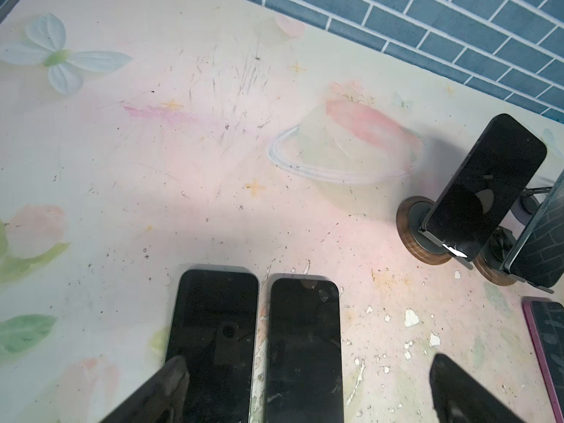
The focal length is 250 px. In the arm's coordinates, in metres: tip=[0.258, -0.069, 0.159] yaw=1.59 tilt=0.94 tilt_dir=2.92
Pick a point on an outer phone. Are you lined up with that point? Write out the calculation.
Outer phone: at (212, 326)
Spot straight below the gripper: (251, 357)
Offset right in the image ~ -0.037 m
Offset up in the image ~ 0.023 m
Image right, in the arm's axes = (cos(yaw), sin(yaw)) = (cos(1.59), sin(1.59)) = (-0.019, 1.000)
Image up, in the arm's axes = (-sin(yaw), cos(yaw)) = (-1.000, -0.019)
Move = offset right * image right + offset up * image up = -0.037 * (-0.019, 1.000) + 0.023 * (-1.000, -0.019) = (-0.022, -0.037) m
Goal = tip + move = (0.258, -0.069) + (-0.022, -0.037) = (0.236, -0.106) m
Distance to move = sqrt((-0.022)**2 + (-0.037)**2) = 0.043 m
Lined up (within 0.02 m)? 0.043 >= 0.02, so no
